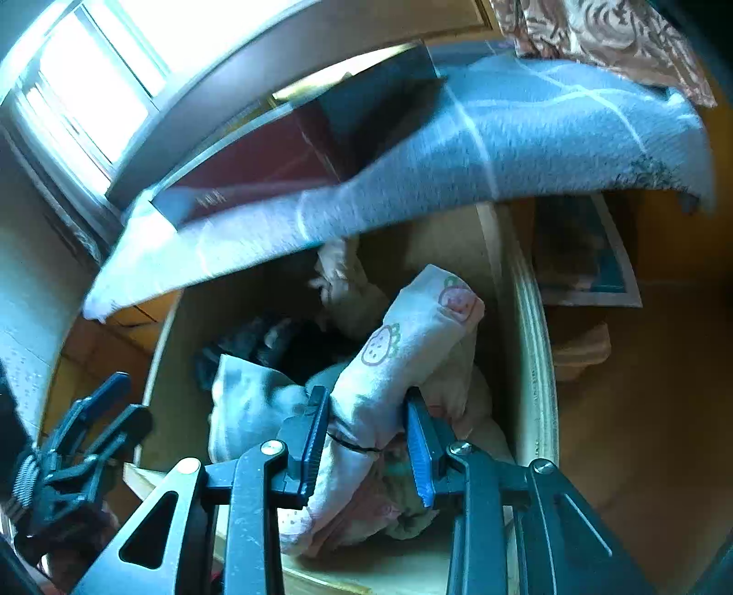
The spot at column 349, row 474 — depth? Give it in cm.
11.1 centimetres

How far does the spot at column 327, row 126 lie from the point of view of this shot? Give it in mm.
123 millimetres

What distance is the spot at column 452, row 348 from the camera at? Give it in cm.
11.8 centimetres

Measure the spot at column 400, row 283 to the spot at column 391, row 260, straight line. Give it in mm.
35 millimetres

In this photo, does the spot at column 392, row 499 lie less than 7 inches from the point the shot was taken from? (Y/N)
Y

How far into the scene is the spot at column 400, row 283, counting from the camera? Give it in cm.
28.5 centimetres

